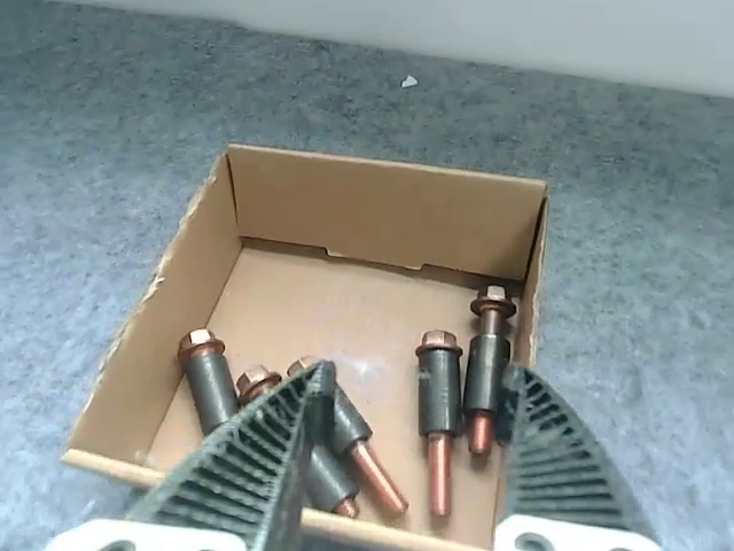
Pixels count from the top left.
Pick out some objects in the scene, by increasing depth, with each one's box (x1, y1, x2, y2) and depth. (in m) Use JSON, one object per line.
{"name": "copper bolt with sleeve", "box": [236, 365, 359, 518], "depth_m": 0.193}
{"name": "copper bolt with sleeve", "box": [288, 356, 408, 515], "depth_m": 0.205}
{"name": "copper bolt with sleeve", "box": [463, 286, 516, 456], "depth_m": 0.218}
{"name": "copper bolt with sleeve", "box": [415, 329, 462, 517], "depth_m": 0.219}
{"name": "copper bolt with sleeve", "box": [178, 328, 239, 436], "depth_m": 0.225}
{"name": "cardboard box", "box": [63, 146, 547, 551], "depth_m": 0.271}

